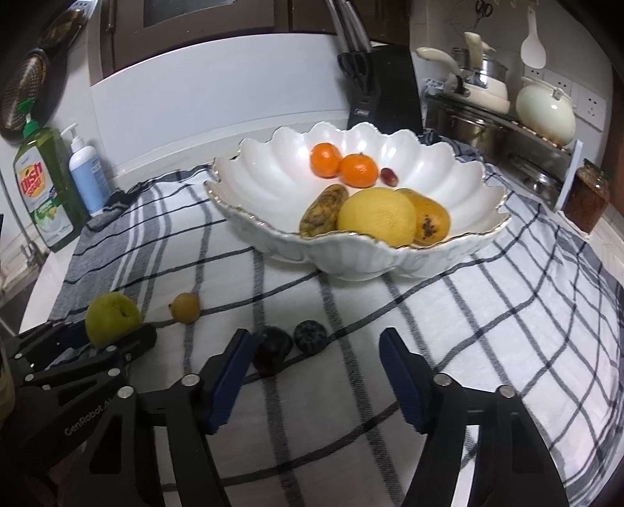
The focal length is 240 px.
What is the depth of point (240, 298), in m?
0.176
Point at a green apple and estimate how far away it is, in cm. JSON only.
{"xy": [113, 314], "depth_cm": 11.7}
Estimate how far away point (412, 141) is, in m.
0.280
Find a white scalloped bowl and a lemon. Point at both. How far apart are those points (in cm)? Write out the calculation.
White scalloped bowl: pixel (265, 189), depth ≈ 25.8 cm
Lemon: pixel (382, 213), depth ≈ 15.4 cm
Difference in the image plane ≈ 11.4 cm
Depth difference = 25.8 − 15.4 = 10.4 cm
Distance = √(difference in the image plane² + depth difference²) = √(11.4² + 10.4²) = 15.4 cm
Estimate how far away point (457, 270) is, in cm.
19.1
